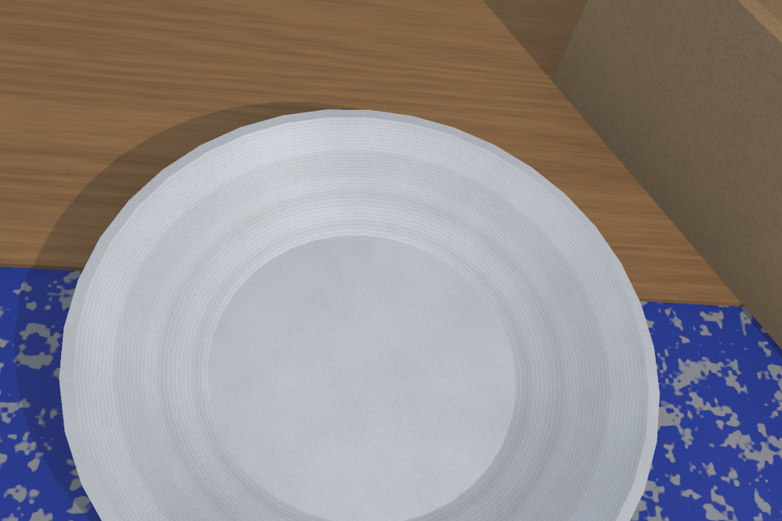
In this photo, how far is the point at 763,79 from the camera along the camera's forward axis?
0.710 ft

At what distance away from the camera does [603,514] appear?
19.3 centimetres

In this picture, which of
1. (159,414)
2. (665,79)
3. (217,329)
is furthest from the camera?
(665,79)

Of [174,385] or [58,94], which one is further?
[58,94]

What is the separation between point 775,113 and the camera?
8.56 inches

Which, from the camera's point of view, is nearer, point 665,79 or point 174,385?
point 174,385

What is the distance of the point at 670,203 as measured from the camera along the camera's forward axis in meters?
0.27

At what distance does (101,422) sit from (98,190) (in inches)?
3.28

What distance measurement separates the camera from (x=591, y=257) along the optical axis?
0.23m

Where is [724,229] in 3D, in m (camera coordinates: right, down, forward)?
(0.104, -0.010, 0.250)

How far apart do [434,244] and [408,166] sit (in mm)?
25

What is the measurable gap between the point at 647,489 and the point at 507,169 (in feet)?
0.33

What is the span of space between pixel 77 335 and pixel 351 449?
0.07 m

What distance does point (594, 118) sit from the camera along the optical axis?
0.28 m

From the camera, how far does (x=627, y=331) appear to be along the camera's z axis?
220 millimetres

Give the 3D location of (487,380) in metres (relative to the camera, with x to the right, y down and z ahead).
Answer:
(0.027, 0.034, 0.225)

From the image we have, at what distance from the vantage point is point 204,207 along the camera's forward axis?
0.23 metres

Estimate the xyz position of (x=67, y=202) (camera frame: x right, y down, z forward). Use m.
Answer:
(-0.097, -0.017, 0.239)

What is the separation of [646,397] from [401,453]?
0.216 feet

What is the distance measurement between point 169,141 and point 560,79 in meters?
0.14

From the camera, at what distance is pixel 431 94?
282mm

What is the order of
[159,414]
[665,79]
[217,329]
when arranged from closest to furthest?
[159,414]
[217,329]
[665,79]

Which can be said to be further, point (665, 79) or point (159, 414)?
point (665, 79)
